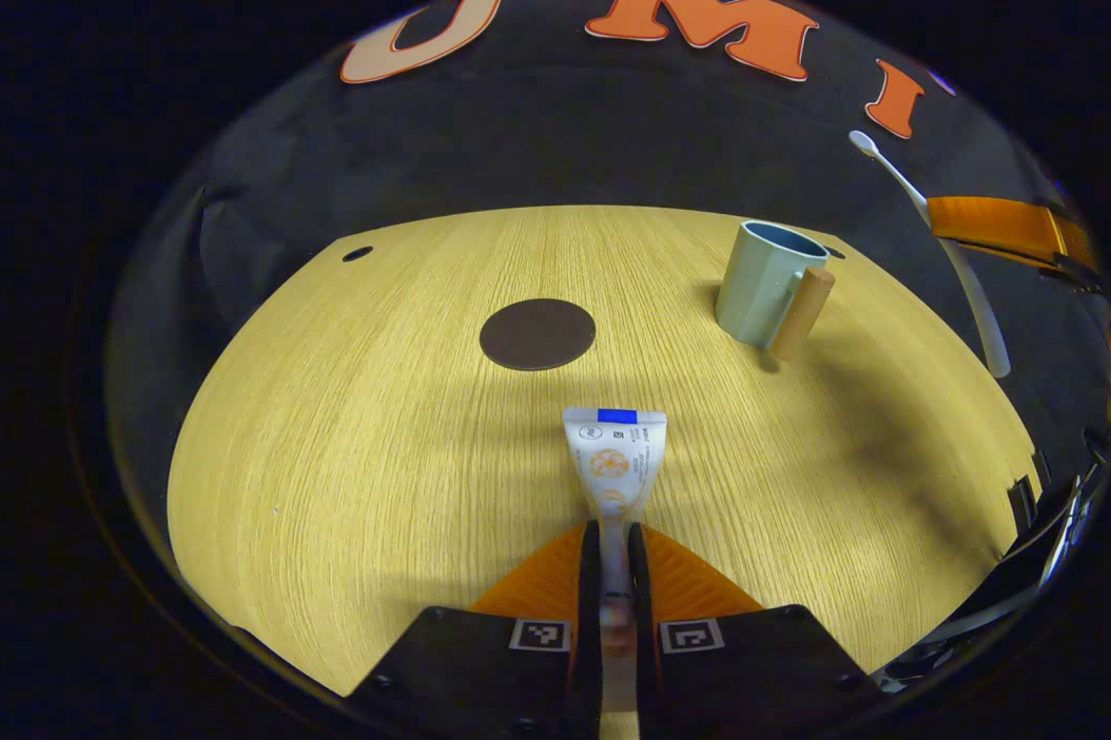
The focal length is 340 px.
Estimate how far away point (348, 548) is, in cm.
12.6
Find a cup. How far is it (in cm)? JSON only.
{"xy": [776, 251], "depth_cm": 18.0}
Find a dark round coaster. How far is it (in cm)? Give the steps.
Pixel: (537, 333)
Endpoints: (479, 340), (595, 328)
Span in the image = √((595 − 479)² + (340 − 328)²) = 117 px
Real span ≈ 8.9 cm
Depth = focal length × real span / span in the image = 340 × 8.9 / 117 = 25.9 cm
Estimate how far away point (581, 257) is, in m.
0.343
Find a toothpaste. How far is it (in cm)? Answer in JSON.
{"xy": [617, 435], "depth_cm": 15.3}
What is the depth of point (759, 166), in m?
0.423
